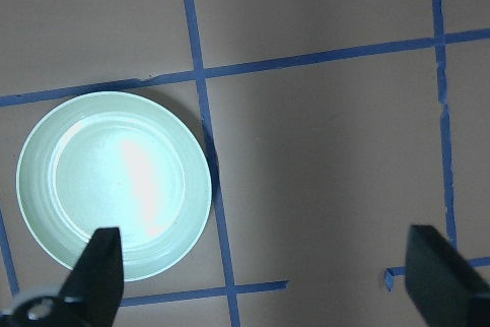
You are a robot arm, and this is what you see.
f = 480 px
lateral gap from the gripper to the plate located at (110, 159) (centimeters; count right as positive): -14
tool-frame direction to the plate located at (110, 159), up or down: down
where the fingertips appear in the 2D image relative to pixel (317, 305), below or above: above
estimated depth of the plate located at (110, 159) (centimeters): 48
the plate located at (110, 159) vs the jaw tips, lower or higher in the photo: higher
